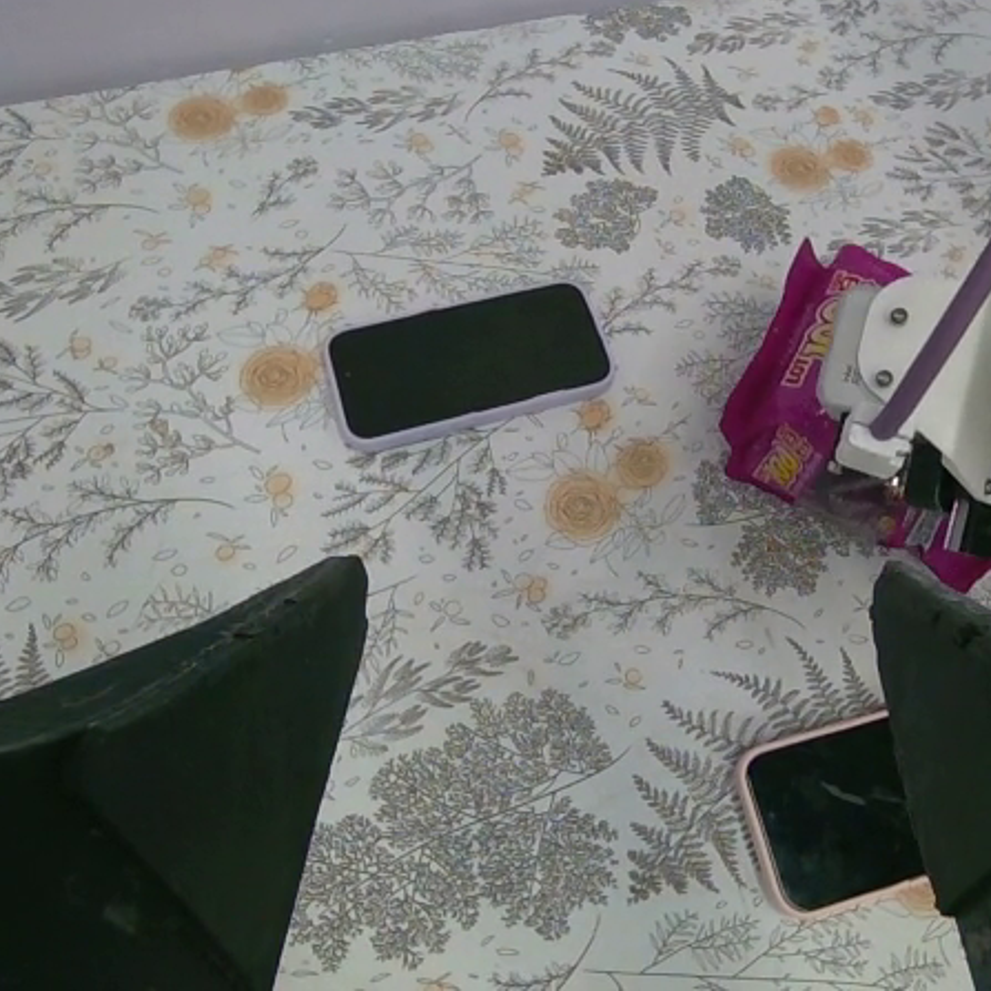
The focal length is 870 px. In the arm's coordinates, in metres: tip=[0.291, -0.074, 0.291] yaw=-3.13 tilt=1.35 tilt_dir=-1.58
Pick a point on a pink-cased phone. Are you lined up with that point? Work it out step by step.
Pink-cased phone: pixel (770, 881)
Spot straight below the gripper: (558, 788)
Offset right in the picture ≈ 0.097 m
Offset up in the picture ≈ -0.038 m
Picture right, in the arm's axes = (cos(yaw), sin(yaw)) = (cos(-3.13), sin(-3.13)) = (-1.000, -0.012)
Picture up, in the arm's axes = (-sin(yaw), cos(yaw)) = (0.012, -1.000)
Move = offset right · picture right + offset up · picture up = 0.097 · (-1.000, -0.012) + (-0.038) · (0.012, -1.000) = (-0.097, 0.037) m
Goal = tip + move = (0.291, -0.074) + (-0.097, 0.037) = (0.194, -0.037) m
Distance to move = √((-0.097)² + 0.037²) = 0.104 m
Lined up (within 0.02 m)? 0.104 ≥ 0.02, so no
